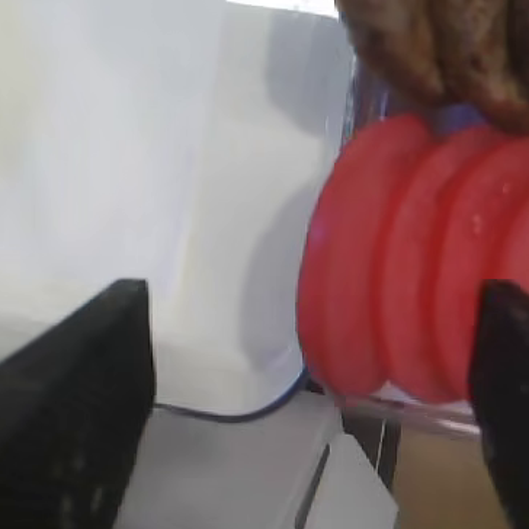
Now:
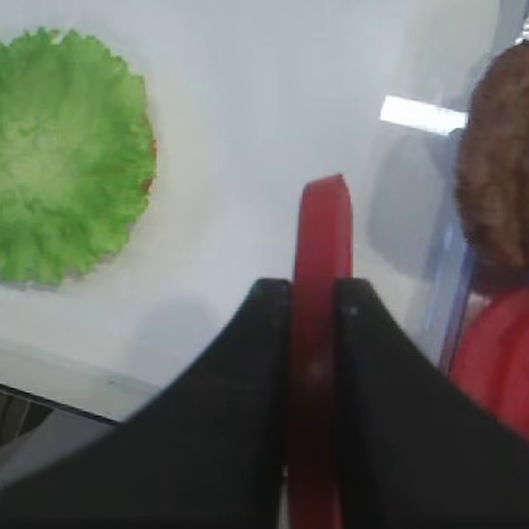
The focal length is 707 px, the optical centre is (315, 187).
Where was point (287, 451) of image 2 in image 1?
on the gripper
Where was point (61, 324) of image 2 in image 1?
out of view
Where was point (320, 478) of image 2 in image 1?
moved
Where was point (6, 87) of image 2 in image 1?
out of view
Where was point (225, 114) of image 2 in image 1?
out of view
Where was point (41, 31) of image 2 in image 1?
out of view
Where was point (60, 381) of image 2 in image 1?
out of view
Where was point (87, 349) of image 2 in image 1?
out of view
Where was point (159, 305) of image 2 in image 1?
out of view
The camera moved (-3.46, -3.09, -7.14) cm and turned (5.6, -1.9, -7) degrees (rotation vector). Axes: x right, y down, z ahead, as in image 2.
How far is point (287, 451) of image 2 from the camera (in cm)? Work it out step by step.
Same point in image 1: it moves with the camera, so can't triangulate
Estimated depth ≈ 10.8 cm
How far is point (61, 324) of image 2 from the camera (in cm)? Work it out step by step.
Same point in image 1: out of view, so can't triangulate
Estimated depth ≈ 32.9 cm
